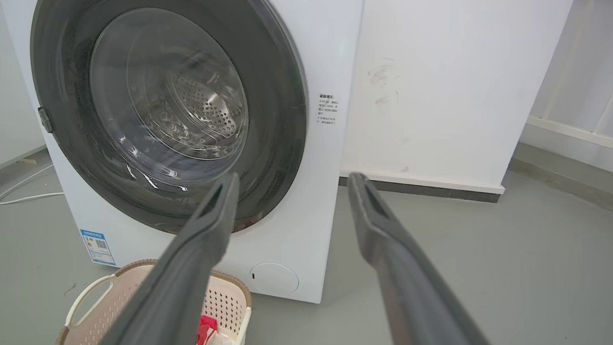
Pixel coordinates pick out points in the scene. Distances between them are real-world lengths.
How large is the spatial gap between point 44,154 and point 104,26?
127.9cm

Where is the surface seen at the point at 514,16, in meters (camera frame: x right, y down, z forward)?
(0.638, -0.479, 0.860)

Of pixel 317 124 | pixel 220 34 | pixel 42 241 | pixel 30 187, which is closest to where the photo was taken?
pixel 220 34

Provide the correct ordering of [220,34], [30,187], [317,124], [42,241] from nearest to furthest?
[220,34], [317,124], [42,241], [30,187]

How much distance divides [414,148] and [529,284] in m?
0.538

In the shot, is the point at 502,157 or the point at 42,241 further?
the point at 502,157

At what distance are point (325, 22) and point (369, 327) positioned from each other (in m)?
0.648

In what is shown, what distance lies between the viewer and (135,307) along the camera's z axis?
59 millimetres

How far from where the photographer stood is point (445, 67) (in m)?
0.944

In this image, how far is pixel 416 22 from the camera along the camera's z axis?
89.1 centimetres

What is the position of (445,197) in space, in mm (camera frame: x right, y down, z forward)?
(561, 100, 1167)

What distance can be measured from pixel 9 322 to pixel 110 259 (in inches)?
9.45

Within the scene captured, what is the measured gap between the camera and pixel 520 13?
0.854 m

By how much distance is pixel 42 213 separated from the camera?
89.6 centimetres

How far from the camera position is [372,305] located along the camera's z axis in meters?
0.717

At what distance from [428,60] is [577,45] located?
2.648 feet

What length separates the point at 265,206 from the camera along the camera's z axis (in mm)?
472

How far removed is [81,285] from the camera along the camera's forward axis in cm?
67.1

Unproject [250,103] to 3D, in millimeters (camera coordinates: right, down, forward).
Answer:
(-87, -105, 419)

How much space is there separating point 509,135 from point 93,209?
1.309m

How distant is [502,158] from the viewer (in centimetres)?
107.4

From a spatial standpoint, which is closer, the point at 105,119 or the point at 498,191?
the point at 105,119

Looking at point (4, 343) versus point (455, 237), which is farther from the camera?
point (455, 237)
